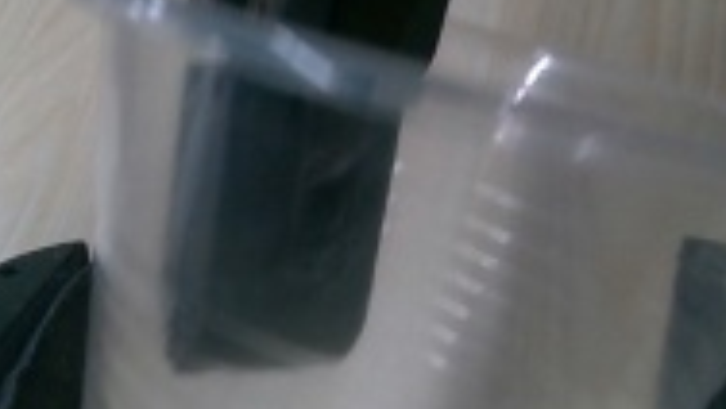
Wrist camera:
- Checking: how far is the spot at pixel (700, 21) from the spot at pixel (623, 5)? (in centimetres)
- About 1.9 cm
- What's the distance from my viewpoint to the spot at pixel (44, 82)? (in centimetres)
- About 26.1 cm
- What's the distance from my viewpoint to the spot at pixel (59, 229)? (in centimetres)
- About 22.5 cm
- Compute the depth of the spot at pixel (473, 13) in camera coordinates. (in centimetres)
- About 23.5 cm
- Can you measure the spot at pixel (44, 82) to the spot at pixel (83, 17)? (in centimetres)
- About 2.8 cm
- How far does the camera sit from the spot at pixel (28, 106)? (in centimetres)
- About 25.6 cm
